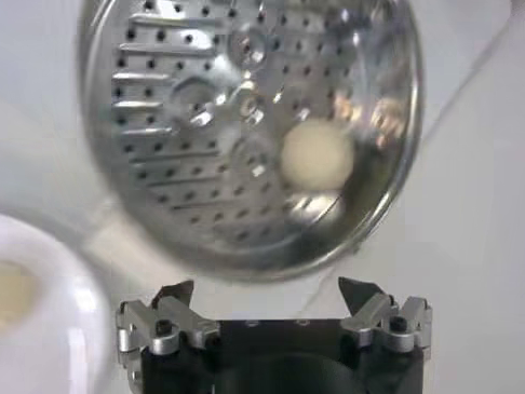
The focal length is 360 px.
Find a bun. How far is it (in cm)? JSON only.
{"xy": [317, 154], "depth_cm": 33.7}
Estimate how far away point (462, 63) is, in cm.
64.0
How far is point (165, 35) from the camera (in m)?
0.300
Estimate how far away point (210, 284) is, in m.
0.510
